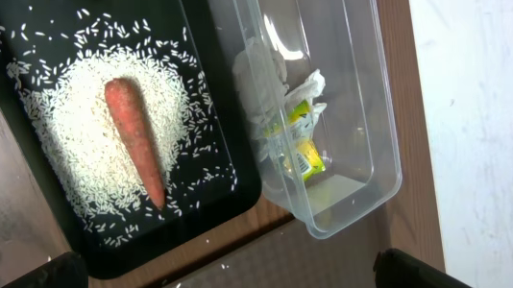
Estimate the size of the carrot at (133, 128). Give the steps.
True size ≈ 13.0 cm
Opposite edges: (115, 79), (162, 208)
Size in pixels = √((162 − 115)² + (208 − 79)²) = 137 px
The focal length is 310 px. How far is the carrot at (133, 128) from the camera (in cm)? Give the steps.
Distance = focal length × true size ÷ size in pixels = 310 × 13.0 ÷ 137 = 29.4 cm
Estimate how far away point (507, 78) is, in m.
0.386
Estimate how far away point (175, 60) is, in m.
0.311
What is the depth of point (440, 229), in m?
0.554
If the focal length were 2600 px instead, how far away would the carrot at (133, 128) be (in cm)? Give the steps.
Distance = focal length × true size ÷ size in pixels = 2600 × 13.0 ÷ 137 = 246.7 cm
